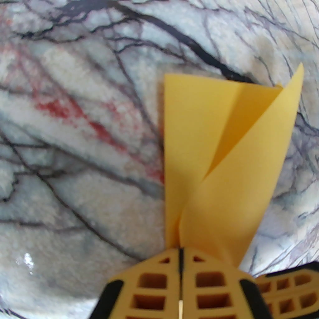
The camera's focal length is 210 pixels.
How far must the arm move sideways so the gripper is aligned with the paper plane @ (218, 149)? 2.3 centimeters right, roughly.
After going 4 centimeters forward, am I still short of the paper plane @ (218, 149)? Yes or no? No
